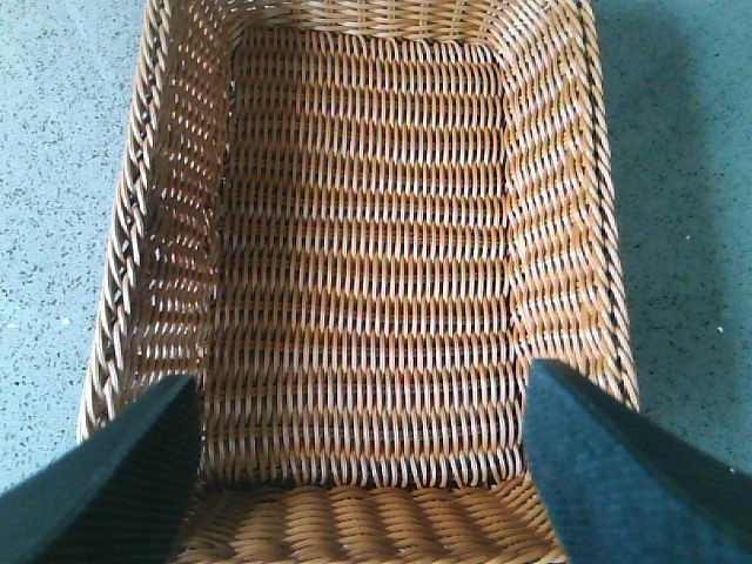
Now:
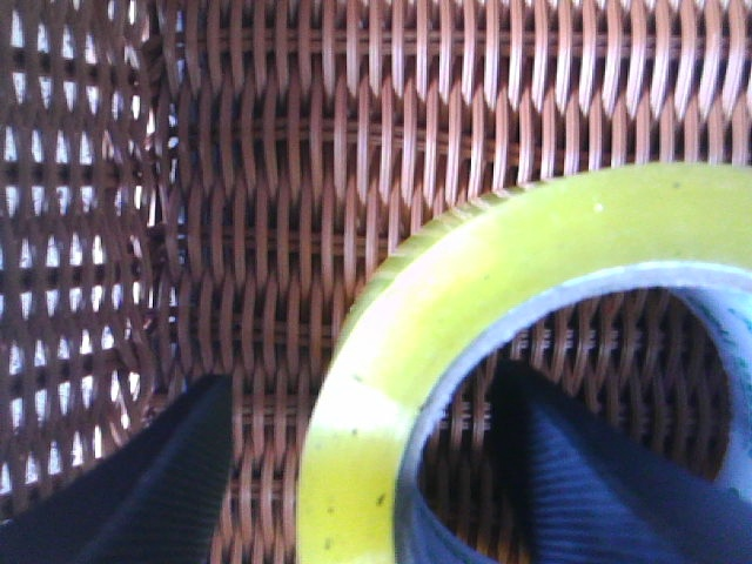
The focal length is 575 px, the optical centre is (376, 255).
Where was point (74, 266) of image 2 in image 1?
[197, 172]
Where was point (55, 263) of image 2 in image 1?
[192, 167]
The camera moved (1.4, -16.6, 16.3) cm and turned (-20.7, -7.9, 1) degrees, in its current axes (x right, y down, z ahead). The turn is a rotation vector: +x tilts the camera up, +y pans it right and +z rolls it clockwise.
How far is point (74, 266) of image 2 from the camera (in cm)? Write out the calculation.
Match in image 1: (197, 172)
Lens distortion: small
With the camera's turn undone = (197, 172) rotated by (20.7, 7.9, -1) degrees = (261, -52)
Shift in y = -52 - 266 = -318 px
Pixels from centre = -52 - 255 = -307 px
Depth = (focal length * move down - pixels from centre * move ahead) / shift = (575 * (-16.6) - (-307) * 16.3) / (-318) = (-9545 - (-5004.1)) / (-318) = -4540.9 / (-318) = 14.3 cm
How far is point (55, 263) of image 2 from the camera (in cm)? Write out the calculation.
Match in image 1: (192, 167)
Lens distortion: small
With the camera's turn undone = (192, 167) rotated by (20.7, 7.9, -1) degrees = (256, -58)
Shift in y = -58 - 263 = -321 px
Pixels from centre = -58 - 255 = -313 px
Depth = (focal length * move down - pixels from centre * move ahead) / shift = (575 * (-16.6) - (-313) * 16.3) / (-321) = (-9545 - (-5101.9)) / (-321) = -4443.1 / (-321) = 13.8 cm
